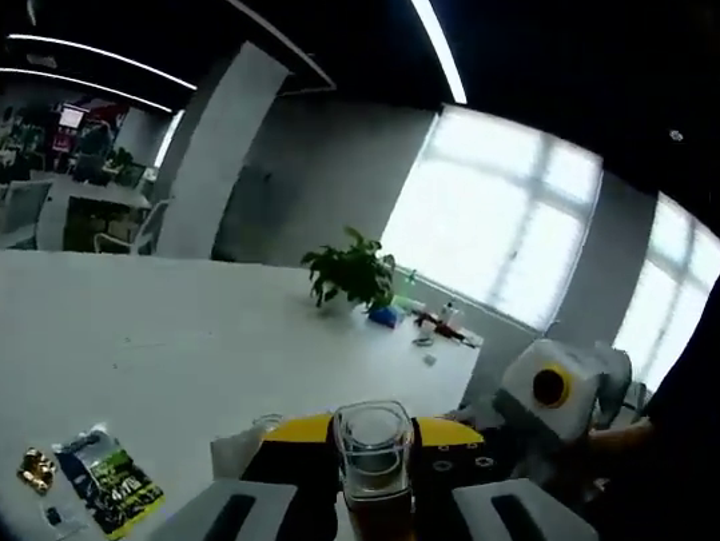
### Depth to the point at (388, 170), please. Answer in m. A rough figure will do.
2.8

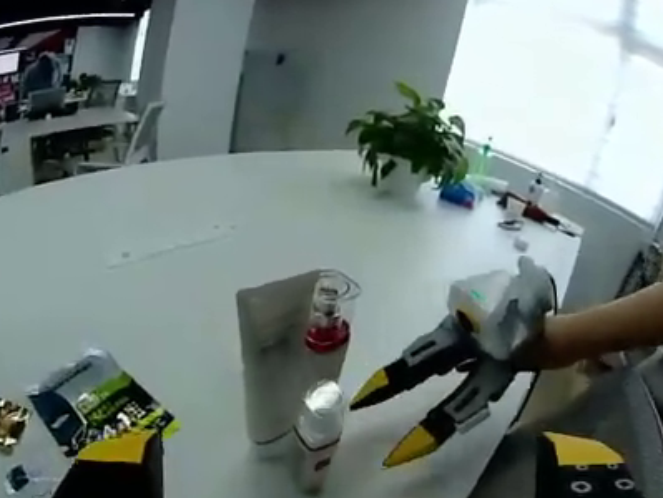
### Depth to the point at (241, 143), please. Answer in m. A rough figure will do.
4.0

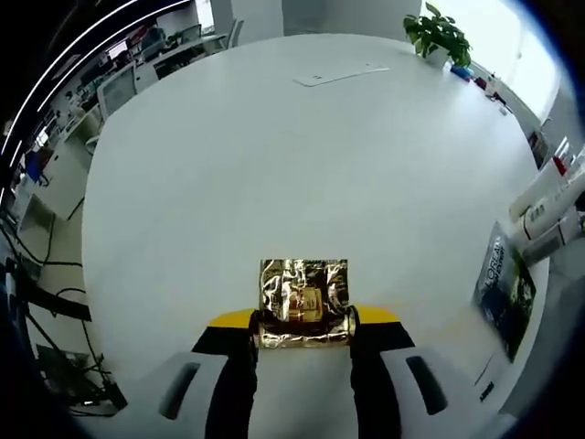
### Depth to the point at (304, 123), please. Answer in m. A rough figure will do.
0.2

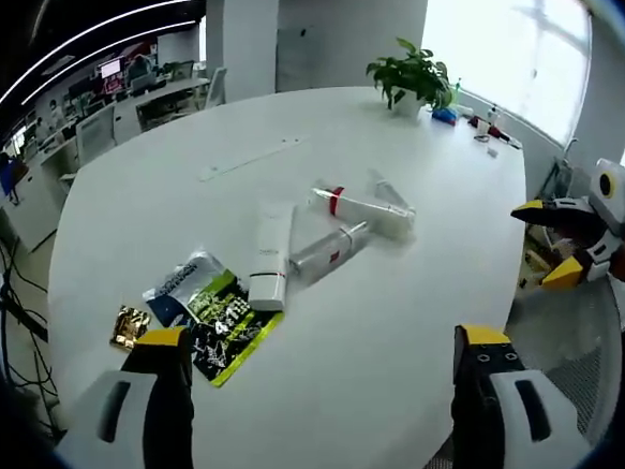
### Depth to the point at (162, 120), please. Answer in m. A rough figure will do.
2.5

